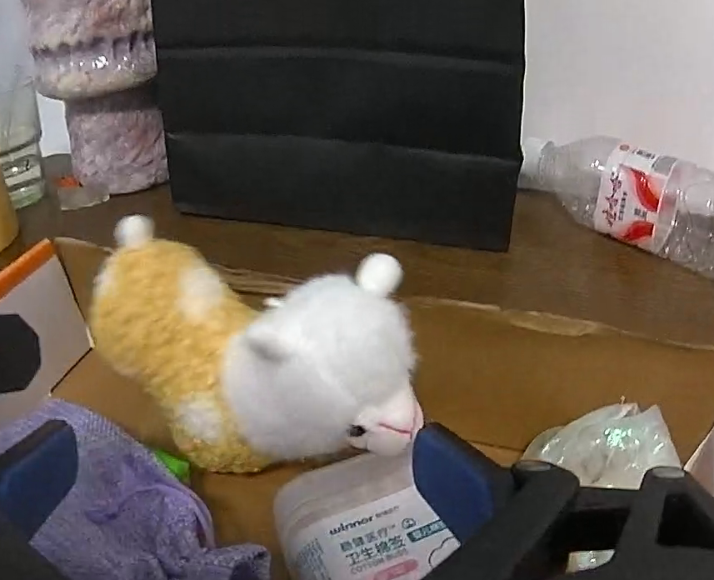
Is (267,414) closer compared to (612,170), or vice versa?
(267,414)

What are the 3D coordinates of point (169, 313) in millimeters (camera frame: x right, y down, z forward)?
(-67, 9, 215)

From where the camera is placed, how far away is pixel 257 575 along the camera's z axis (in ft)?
0.555

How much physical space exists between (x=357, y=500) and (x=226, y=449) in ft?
0.181

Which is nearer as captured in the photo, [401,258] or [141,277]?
[141,277]

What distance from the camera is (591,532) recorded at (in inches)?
3.41

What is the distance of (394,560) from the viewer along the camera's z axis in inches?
6.84

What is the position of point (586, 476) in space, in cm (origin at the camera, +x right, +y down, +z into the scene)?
(7.7, 6.0, 18.9)

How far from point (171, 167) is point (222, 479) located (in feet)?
0.930

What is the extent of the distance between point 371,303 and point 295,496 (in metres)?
0.067

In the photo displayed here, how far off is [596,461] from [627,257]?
0.252 m

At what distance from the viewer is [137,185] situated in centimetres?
50.0

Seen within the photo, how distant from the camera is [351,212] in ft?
1.399

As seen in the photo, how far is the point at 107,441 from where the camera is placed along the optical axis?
216 millimetres

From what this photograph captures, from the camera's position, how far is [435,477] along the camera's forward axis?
119 mm

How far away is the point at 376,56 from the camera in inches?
14.50

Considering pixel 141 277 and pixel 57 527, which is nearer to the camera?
pixel 57 527

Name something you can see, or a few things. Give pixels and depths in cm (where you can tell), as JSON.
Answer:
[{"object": "glass", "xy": [1, 142]}, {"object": "white cotton-swab tub", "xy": [355, 534], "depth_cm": 18.1}, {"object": "clear crumpled wrapper", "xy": [605, 442]}, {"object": "black paper bag", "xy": [338, 17], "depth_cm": 36.2}, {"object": "purple cloth", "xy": [130, 509], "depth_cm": 18.4}]
